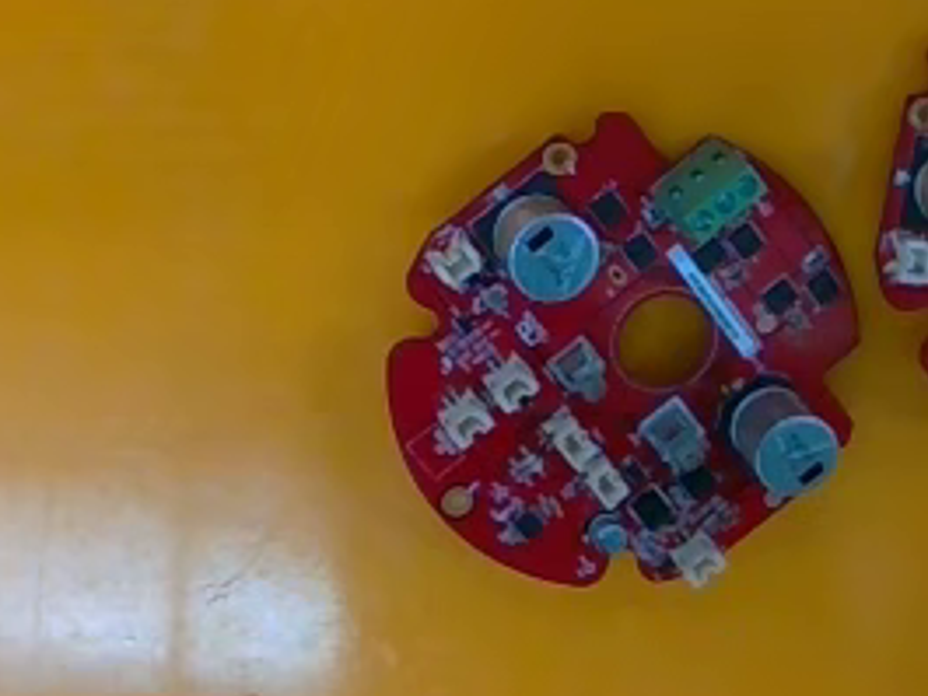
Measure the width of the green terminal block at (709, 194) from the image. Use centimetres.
About 1.8 cm.
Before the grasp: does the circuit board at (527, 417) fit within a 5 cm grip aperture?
no
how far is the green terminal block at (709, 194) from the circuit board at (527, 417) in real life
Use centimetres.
Estimated: 5.5 cm.
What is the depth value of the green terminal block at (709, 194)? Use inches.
9.9 in or so.
